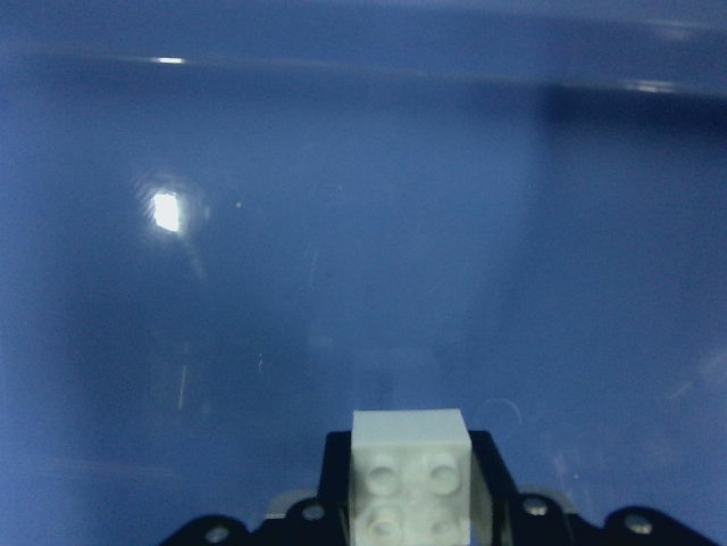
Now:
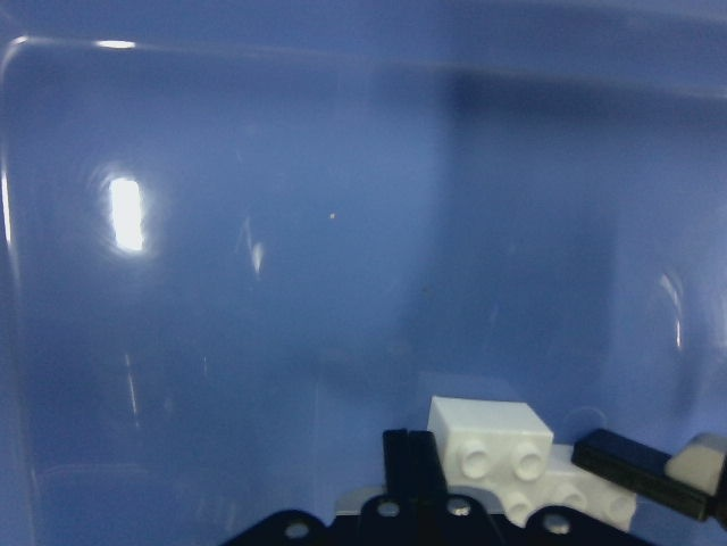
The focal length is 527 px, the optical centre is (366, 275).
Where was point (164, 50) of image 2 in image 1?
[90, 53]
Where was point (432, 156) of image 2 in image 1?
[336, 147]
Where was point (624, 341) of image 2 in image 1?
[537, 331]
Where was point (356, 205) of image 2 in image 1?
[265, 192]
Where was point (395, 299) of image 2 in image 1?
[306, 282]
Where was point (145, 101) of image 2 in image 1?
[76, 98]
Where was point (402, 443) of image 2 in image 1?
on the gripper
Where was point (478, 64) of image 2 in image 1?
[374, 60]
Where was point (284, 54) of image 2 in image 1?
[195, 54]
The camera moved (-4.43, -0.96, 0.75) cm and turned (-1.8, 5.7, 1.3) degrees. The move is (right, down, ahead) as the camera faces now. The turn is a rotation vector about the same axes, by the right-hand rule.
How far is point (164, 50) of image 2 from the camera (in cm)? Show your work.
Match in image 1: (90, 53)
Lens distortion: small
Corrected for the turn = (90, 53) rotated by (1.8, -5.7, -1.3) degrees = (9, 26)
Parallax in x = 9 - 164 = -155 px
Pixels from centre = 9 - 366 = -357 px
Depth = (focal length * move right - pixels from centre * move ahead) / parallax = (527 * (-4.43) - (-357) * 0.75) / (-155) = (-2334.61 - (-267.75)) / (-155) = -2066.86 / (-155) = 13.3 cm
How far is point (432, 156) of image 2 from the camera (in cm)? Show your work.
Match in image 1: (336, 147)
Lens distortion: small
Corrected for the turn = (336, 147) rotated by (1.8, -5.7, -1.3) degrees = (279, 129)
Parallax in x = 279 - 432 = -153 px
Pixels from centre = 279 - 366 = -87 px
Depth = (focal length * move right - pixels from centre * move ahead) / parallax = (527 * (-4.43) - (-87) * 0.75) / (-153) = (-2334.61 - (-65.25)) / (-153) = -2269.36 / (-153) = 14.8 cm
